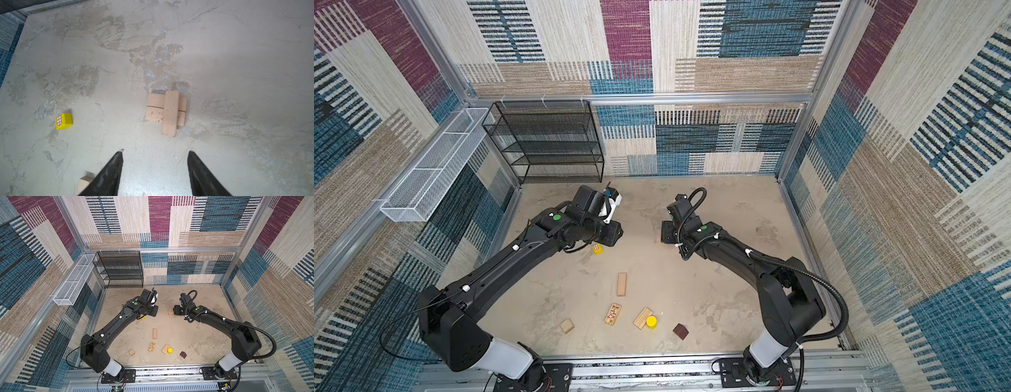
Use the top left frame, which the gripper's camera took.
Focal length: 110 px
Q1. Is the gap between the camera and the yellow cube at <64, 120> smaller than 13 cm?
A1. No.

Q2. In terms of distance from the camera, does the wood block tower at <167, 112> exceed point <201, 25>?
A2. No.

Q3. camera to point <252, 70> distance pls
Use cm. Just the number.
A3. 19.6

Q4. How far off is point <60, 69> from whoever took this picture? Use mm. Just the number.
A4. 332

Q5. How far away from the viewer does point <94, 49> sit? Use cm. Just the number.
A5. 31.1

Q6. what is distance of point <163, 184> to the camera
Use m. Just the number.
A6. 0.197

